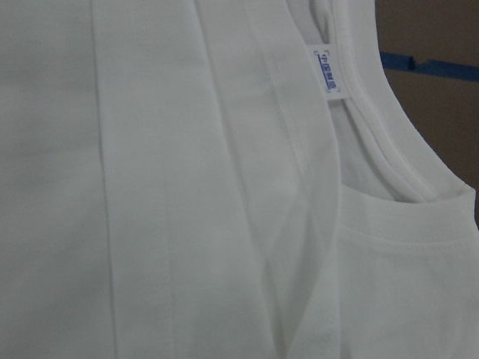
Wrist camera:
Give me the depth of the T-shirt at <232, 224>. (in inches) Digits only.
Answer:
6.7
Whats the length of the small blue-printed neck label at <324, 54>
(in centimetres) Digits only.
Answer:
3.1
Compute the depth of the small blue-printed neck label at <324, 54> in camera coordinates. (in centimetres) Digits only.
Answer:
20.4
